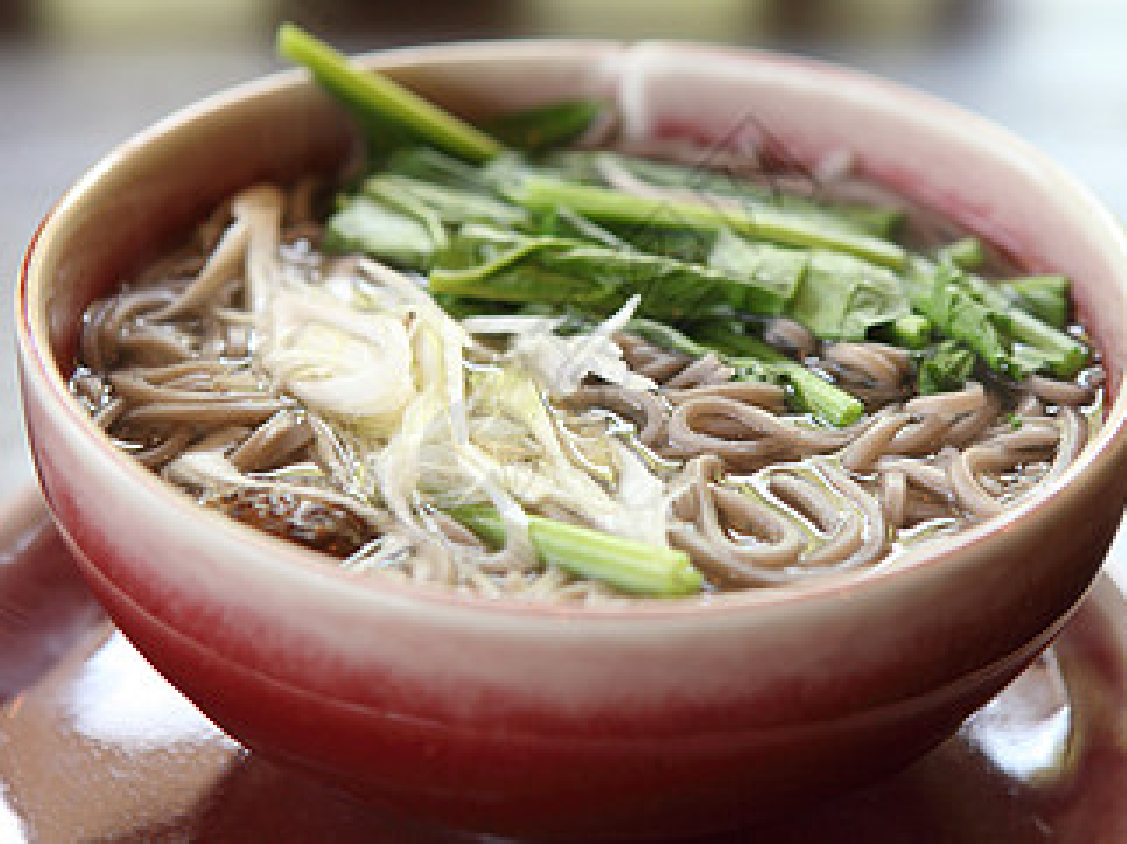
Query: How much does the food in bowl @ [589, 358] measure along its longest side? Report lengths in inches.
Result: About 6.3 inches.
